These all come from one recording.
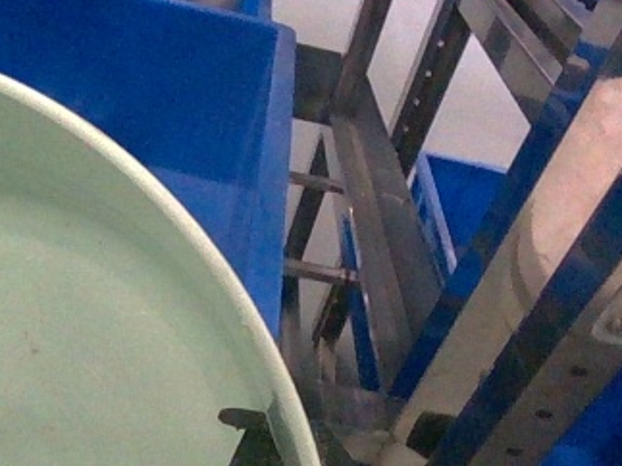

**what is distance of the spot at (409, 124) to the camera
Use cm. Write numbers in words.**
one hundred seventeen centimetres

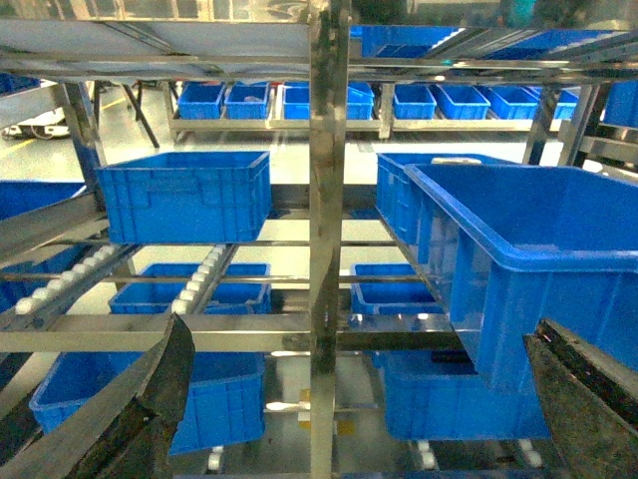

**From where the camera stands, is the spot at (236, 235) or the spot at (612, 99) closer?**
the spot at (236, 235)

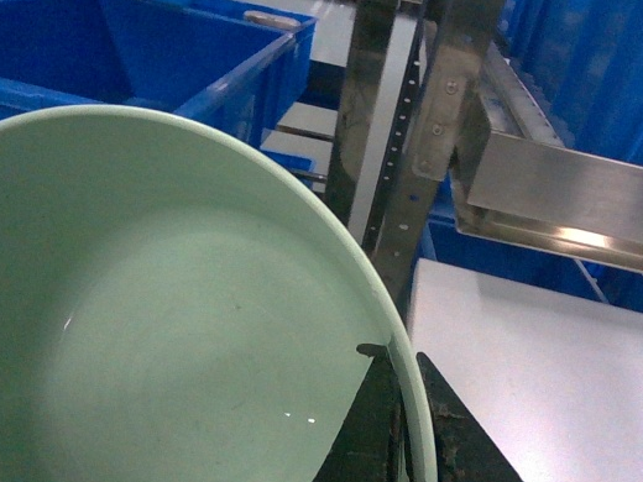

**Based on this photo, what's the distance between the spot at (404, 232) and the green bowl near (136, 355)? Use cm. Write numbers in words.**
fifty-six centimetres

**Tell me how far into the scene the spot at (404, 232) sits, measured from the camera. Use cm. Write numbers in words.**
sixty-six centimetres

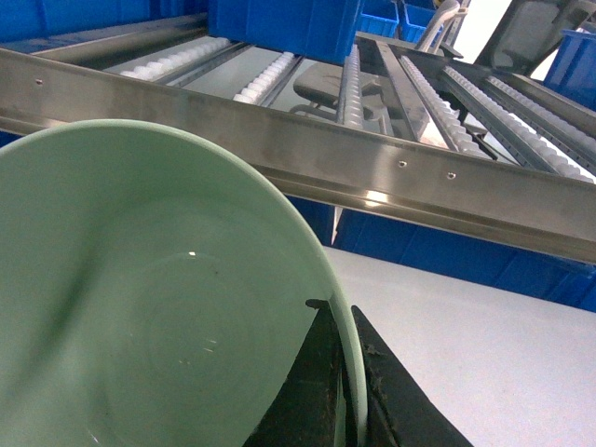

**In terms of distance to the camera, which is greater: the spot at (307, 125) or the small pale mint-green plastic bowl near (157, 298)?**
the spot at (307, 125)

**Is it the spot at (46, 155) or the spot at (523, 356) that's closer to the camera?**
the spot at (46, 155)

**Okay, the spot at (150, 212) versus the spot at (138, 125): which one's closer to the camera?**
the spot at (138, 125)

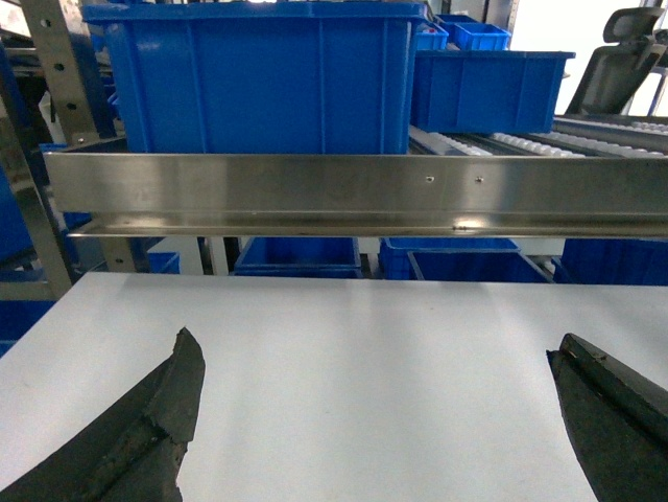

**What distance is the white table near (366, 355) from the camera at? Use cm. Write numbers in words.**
forty-six centimetres

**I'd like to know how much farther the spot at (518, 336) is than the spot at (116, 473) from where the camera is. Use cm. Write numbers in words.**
forty-two centimetres

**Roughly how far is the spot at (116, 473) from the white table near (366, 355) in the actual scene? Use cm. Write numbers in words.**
forty centimetres

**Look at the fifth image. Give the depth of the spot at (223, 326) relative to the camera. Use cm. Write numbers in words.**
fifty centimetres

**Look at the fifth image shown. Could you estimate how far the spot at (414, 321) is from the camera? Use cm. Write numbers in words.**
fifty-one centimetres

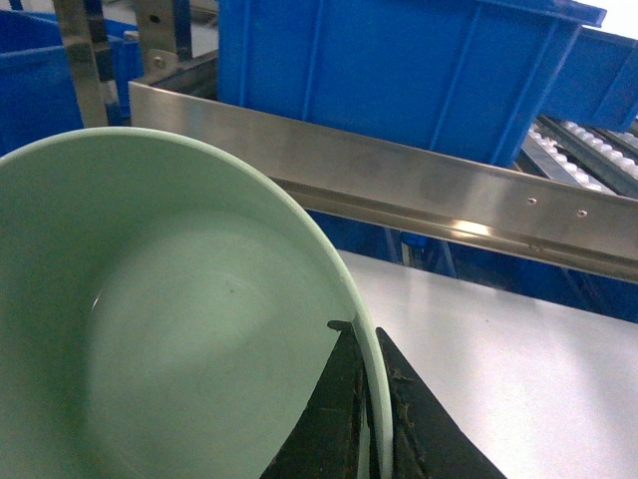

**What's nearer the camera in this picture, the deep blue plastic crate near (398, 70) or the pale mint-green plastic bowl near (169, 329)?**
the pale mint-green plastic bowl

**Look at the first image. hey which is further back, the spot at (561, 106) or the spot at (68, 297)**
the spot at (561, 106)

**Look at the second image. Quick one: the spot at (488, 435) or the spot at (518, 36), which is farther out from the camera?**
the spot at (488, 435)

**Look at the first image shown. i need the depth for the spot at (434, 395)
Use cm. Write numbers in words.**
fifty-two centimetres

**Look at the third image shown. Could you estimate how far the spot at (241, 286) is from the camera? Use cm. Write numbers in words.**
twelve centimetres

